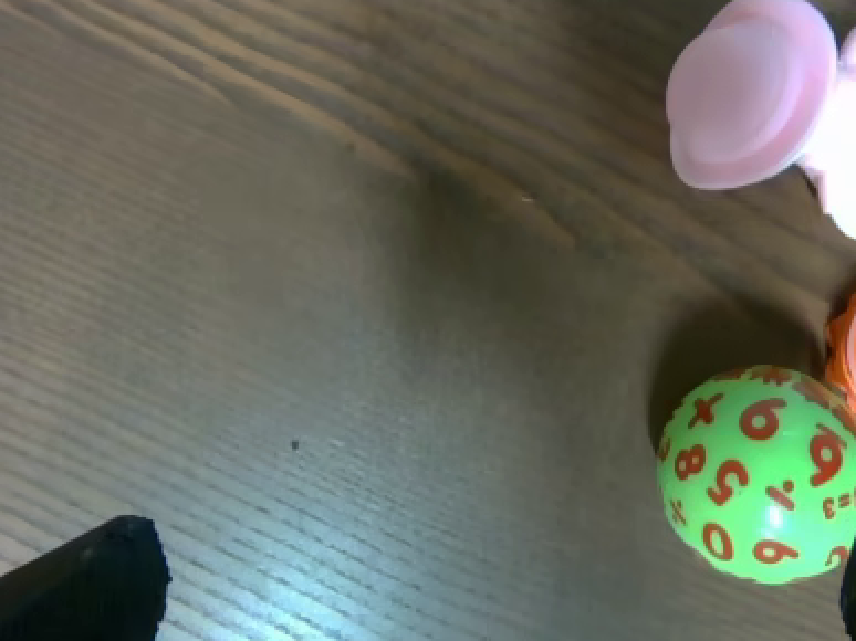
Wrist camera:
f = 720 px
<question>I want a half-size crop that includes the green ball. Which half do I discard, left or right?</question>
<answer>left</answer>
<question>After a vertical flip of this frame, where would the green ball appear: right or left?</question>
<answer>right</answer>
